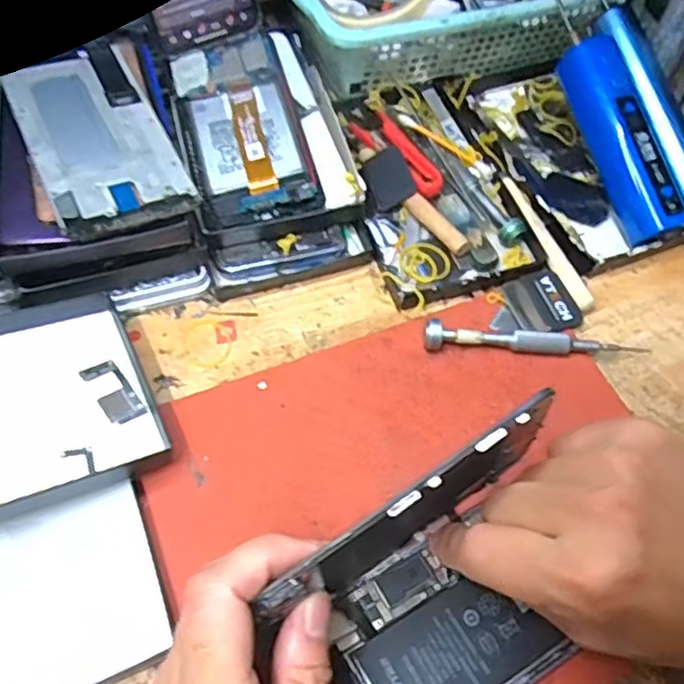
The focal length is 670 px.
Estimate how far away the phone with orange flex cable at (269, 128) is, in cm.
43.2
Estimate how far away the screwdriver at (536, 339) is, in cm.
37.5
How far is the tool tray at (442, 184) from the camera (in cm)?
43.9
